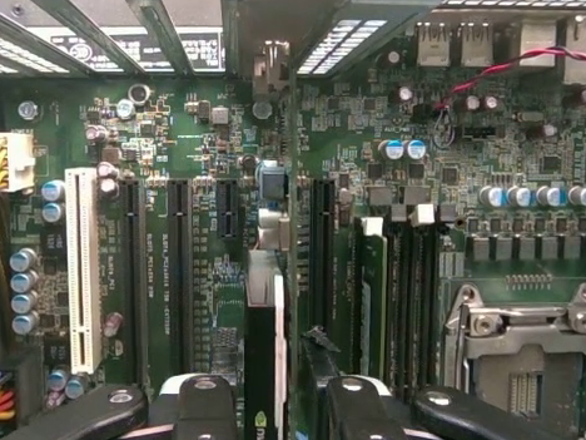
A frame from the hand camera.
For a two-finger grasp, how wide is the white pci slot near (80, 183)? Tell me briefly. The white pci slot near (80, 183): about 0.5 in.
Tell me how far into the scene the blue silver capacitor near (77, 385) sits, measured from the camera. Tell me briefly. Around 8.4 in.
